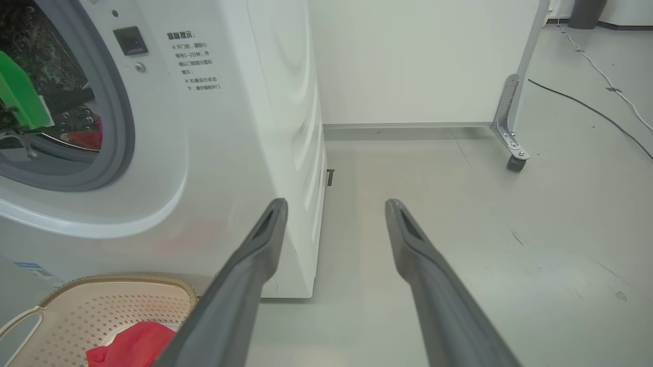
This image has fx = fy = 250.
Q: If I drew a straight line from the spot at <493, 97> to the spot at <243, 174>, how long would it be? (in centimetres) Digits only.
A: 82.1
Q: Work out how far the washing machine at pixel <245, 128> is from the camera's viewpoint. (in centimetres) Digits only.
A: 23.6
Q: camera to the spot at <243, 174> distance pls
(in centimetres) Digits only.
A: 27.2
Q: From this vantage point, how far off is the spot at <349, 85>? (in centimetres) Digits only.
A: 75.6
